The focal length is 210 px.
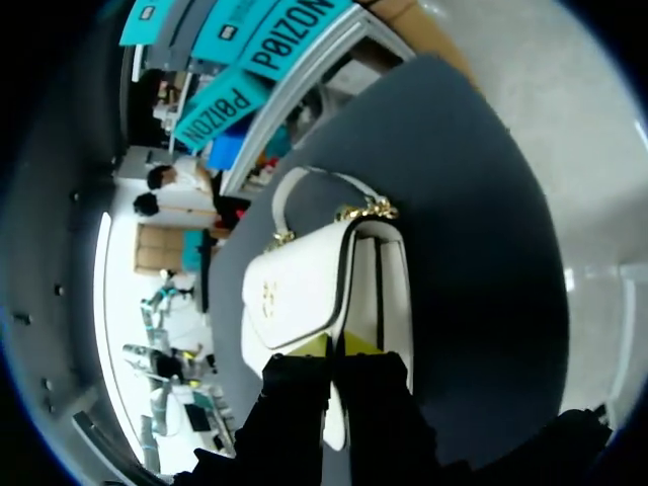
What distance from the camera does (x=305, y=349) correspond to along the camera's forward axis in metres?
0.097

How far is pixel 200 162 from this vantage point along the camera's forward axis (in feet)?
5.627

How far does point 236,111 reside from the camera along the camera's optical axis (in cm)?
52.9

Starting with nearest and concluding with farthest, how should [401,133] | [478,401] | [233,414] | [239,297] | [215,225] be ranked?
[478,401], [401,133], [239,297], [233,414], [215,225]

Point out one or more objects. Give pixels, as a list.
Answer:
- bag [305, 294]

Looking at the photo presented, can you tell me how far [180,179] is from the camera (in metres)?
1.651

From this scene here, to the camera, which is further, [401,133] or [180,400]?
[180,400]

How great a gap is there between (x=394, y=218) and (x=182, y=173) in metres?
2.229

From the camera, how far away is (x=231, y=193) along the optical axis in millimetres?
956

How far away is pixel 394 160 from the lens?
0.514 feet

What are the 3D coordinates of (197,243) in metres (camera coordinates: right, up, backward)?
(-1.119, 0.067, -1.505)

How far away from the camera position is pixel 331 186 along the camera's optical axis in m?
0.218

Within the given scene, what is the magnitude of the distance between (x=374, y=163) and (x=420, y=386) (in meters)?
0.180

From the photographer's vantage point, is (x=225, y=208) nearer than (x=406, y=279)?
No

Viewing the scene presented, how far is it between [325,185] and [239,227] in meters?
0.366

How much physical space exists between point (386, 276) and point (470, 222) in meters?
0.065

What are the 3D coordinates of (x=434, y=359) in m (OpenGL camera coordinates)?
(0.065, -0.071, -0.116)

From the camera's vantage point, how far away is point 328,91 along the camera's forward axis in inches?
34.15
